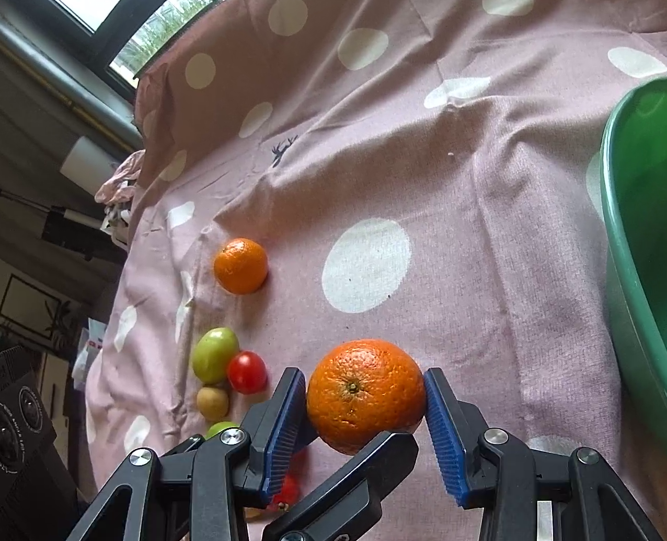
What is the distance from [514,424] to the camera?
0.378 feet

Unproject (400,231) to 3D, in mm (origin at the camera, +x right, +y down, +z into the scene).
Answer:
(45, -27, 216)

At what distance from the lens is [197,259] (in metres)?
0.289

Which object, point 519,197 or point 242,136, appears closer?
point 519,197

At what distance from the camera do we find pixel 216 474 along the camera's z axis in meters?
0.061

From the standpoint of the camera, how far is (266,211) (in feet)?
0.918

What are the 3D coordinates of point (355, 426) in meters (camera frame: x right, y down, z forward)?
(0.006, 0.051, 0.096)

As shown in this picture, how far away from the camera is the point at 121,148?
96.8 cm

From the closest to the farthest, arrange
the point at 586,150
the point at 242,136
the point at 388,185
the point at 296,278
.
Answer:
1. the point at 586,150
2. the point at 388,185
3. the point at 296,278
4. the point at 242,136

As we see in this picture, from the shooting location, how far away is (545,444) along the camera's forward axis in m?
0.097

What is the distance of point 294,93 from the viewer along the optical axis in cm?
40.3

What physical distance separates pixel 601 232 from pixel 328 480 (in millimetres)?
173

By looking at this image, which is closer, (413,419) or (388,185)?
(413,419)

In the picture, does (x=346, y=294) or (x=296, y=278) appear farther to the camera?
(x=296, y=278)

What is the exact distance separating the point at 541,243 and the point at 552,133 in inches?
3.23

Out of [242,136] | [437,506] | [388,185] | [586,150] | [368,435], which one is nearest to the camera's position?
[368,435]

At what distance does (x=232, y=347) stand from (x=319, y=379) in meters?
0.144

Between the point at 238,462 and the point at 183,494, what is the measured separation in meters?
0.019

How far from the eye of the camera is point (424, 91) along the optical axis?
0.273m

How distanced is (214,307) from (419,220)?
0.187 meters

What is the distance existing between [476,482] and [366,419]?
0.043 meters

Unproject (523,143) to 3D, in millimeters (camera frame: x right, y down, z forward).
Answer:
(109, -77, 155)

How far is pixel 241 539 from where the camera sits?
46mm
